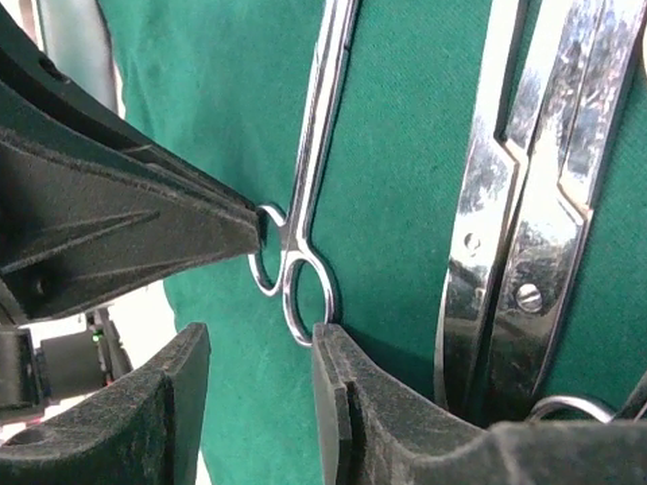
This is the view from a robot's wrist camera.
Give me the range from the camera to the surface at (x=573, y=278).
Approximately 8.6 cm.
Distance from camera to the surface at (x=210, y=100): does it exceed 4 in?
yes
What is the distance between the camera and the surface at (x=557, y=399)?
It's 9.0 cm away.
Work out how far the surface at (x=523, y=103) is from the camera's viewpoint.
Close to 8.9 cm.
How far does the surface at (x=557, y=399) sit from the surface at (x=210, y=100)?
roughly 16.0 cm
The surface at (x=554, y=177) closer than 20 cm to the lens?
yes
